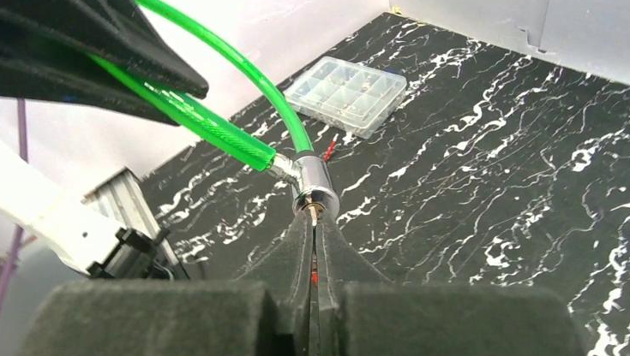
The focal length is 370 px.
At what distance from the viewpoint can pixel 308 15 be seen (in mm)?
829

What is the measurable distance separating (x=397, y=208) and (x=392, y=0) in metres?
0.622

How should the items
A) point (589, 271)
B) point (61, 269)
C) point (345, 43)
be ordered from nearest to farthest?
point (589, 271), point (61, 269), point (345, 43)

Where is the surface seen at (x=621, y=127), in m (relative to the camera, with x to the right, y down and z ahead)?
(0.446, -0.073, 0.527)

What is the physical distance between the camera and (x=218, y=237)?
0.597 m

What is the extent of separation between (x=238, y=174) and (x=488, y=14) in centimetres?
57.9

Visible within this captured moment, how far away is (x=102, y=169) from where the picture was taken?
74.1cm

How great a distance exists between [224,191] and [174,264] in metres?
0.148

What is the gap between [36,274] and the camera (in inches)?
25.77

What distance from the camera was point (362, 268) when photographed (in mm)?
88

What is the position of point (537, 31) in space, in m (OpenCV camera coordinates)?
(0.405, -0.268, 0.661)

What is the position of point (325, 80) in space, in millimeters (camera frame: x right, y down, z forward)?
(20, -193, 728)

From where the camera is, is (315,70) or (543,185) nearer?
(543,185)

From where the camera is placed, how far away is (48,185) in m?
0.387

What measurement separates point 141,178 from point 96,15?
73.3cm

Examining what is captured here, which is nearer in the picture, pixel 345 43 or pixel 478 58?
pixel 478 58

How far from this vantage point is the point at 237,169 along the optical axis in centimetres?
68.5

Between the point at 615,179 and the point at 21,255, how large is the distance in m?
0.979

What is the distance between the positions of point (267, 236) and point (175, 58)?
1.421 ft

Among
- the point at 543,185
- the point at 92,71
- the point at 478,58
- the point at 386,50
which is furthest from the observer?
the point at 386,50

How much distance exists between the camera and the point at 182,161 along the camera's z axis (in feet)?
2.452

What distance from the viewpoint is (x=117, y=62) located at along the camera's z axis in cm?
13.9

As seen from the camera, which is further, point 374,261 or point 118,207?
point 118,207
